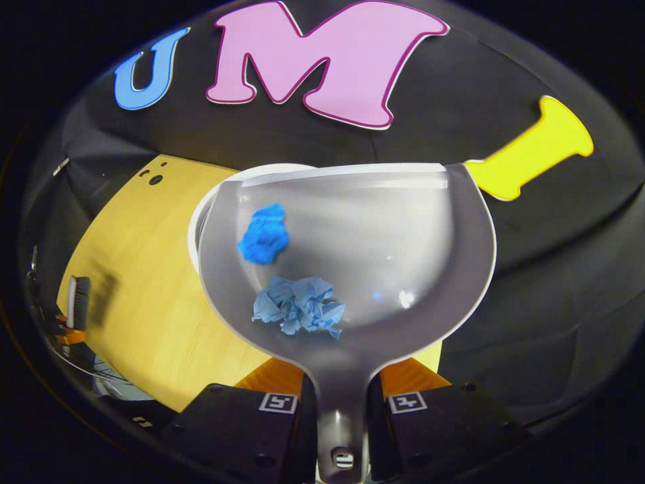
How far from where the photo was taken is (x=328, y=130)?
299 millimetres

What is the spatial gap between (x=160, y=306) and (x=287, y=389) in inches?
16.57

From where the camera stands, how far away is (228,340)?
328mm

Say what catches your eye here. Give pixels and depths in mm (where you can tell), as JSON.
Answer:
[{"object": "crumpled blue paper", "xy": [299, 306]}, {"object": "dustpan", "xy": [377, 222], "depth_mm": 151}]

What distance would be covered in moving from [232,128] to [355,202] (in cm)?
35.5

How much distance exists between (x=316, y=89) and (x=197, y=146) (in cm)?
35.7

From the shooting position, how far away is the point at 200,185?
54.0 centimetres

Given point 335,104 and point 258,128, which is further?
point 258,128

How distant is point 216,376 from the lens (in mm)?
279

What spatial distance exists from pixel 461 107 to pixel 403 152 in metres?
0.128

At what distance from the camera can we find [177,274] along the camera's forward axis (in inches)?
15.10

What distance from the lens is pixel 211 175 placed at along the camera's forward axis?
22.44 inches

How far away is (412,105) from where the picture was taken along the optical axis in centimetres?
20.9

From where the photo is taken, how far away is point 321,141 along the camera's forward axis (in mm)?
326

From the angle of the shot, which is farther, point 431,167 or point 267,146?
point 267,146

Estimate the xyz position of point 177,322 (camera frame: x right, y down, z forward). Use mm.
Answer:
(-291, 175, 326)

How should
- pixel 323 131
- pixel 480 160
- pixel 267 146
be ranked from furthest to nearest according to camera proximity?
pixel 267 146 → pixel 323 131 → pixel 480 160

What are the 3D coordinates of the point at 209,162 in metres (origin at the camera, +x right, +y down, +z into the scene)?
(-0.305, -0.242, 0.482)
